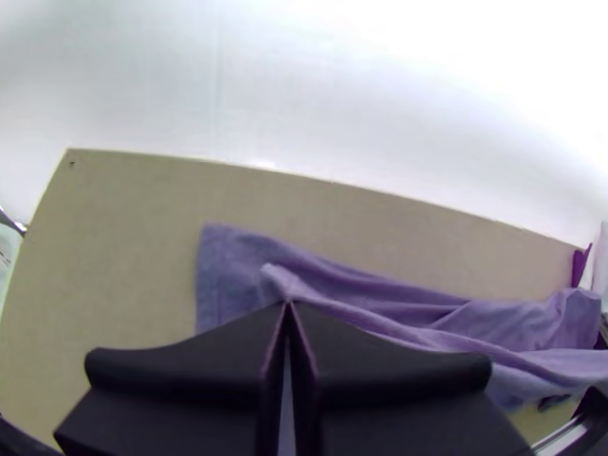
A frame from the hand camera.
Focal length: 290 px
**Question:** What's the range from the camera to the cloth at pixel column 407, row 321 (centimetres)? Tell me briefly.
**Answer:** Around 27.2cm.

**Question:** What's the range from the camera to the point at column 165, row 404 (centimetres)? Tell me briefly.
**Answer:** Around 3.7cm.

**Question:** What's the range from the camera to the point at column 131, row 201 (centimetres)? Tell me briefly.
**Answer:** Around 27.3cm.

